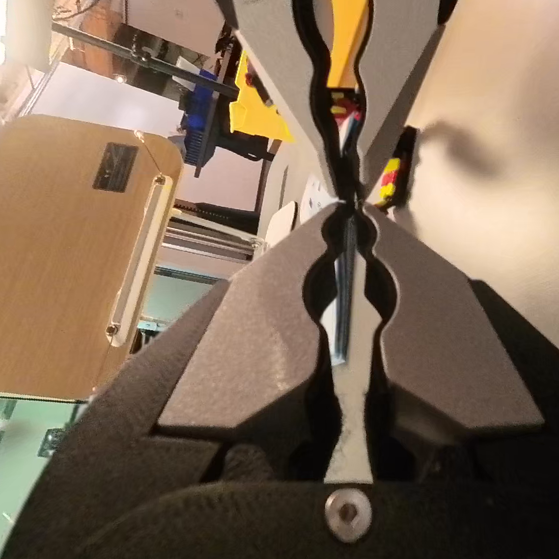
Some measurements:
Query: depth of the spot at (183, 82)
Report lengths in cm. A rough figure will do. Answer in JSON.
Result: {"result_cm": 222}
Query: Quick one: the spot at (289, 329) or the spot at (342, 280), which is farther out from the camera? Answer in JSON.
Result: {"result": "spot at (342, 280)"}
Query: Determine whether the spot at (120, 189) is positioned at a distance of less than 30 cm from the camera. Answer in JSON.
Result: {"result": false}
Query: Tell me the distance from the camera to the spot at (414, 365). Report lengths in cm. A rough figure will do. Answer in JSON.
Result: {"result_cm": 7}
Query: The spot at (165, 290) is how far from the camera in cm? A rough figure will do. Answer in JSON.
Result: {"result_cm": 462}
